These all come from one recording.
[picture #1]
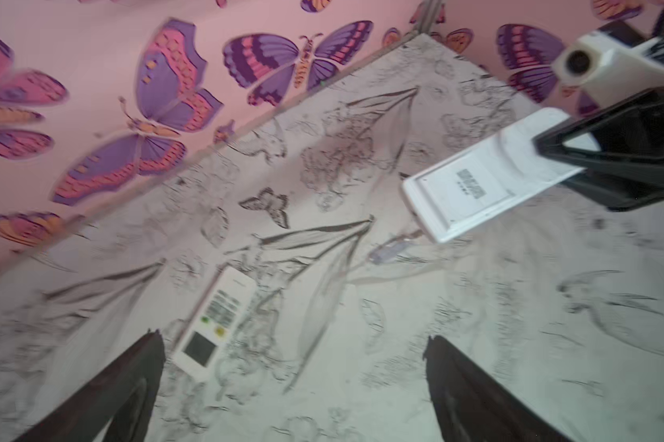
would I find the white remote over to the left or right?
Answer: left
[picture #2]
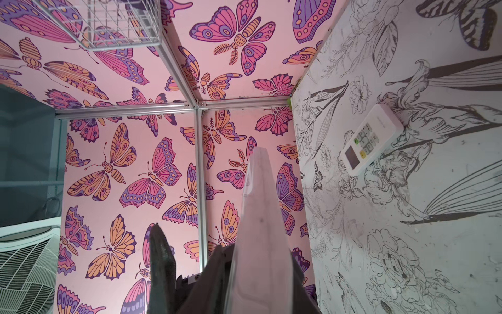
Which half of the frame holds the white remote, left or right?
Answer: right
